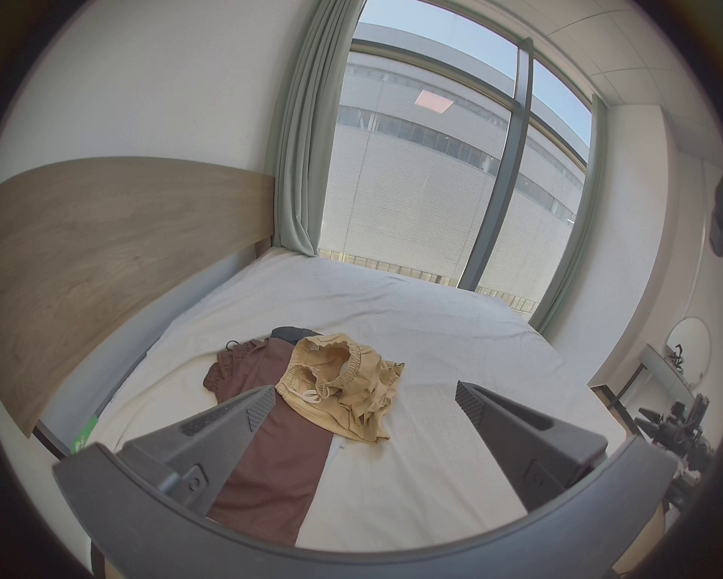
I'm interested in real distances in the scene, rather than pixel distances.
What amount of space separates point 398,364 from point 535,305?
2025mm

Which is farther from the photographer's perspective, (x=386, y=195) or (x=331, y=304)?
(x=386, y=195)

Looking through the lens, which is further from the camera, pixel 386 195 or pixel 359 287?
pixel 386 195

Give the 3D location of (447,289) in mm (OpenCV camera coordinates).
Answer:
(652, -1, 1394)

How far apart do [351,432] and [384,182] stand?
4.625 feet

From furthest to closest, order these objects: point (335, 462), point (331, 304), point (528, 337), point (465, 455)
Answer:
point (528, 337)
point (331, 304)
point (465, 455)
point (335, 462)

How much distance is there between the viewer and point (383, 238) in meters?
1.448

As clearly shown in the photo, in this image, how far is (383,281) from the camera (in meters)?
1.222

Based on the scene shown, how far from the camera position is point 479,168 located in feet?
4.041

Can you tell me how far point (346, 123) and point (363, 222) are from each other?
715 millimetres

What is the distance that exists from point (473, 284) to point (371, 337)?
124.4 cm

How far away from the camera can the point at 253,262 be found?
39.58 inches

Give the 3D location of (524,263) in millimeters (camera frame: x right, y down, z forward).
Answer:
(1511, -237, 1467)

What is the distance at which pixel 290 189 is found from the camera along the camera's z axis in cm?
106.1

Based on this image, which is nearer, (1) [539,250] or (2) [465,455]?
(2) [465,455]

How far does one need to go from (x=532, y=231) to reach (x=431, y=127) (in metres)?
1.222

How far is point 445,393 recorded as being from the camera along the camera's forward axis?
51.5cm

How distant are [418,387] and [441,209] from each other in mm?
1316

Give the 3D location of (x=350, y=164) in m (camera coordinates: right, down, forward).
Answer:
(-0.078, -0.858, 1.197)

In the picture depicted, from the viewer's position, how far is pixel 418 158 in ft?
3.941

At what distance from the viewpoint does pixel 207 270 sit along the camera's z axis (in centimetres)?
65.8

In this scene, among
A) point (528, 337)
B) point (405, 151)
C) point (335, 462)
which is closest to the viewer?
point (335, 462)

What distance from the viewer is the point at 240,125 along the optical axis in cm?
63.7
